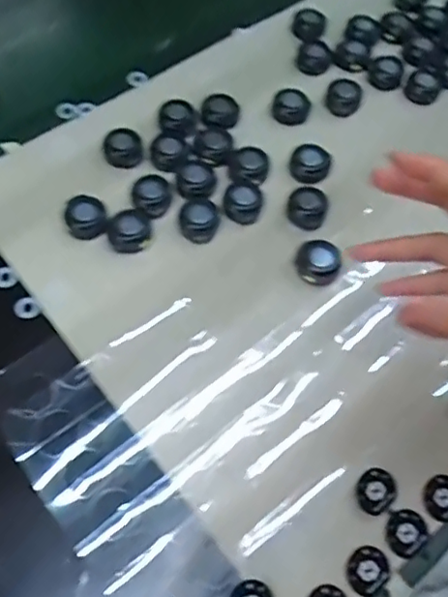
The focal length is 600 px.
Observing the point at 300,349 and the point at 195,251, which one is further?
the point at 195,251

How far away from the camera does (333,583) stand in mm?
307

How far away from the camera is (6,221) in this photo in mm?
405

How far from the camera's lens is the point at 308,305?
0.383m

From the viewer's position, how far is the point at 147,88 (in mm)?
466

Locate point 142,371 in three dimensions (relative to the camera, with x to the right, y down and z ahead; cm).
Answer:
(-4.9, 4.4, 36.4)

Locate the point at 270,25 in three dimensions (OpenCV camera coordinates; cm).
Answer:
(3.9, -22.7, 49.7)

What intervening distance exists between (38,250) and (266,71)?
226mm

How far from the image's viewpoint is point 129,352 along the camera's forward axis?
1.196 ft

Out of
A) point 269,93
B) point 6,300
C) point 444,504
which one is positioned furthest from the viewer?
point 269,93

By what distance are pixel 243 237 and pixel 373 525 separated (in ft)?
0.649

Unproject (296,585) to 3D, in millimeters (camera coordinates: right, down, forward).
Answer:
(37, 146, 305)

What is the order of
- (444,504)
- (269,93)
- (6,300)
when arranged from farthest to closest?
(269,93) → (6,300) → (444,504)

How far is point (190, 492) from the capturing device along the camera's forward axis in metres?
0.331

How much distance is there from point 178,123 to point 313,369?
212 mm

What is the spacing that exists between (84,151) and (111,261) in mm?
94

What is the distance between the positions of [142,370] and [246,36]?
297mm

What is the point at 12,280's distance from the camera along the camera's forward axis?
387 mm

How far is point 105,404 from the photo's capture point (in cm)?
35.2

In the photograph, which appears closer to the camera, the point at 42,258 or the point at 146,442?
the point at 146,442

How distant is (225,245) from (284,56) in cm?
18.2

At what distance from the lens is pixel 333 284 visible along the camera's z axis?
0.383 metres
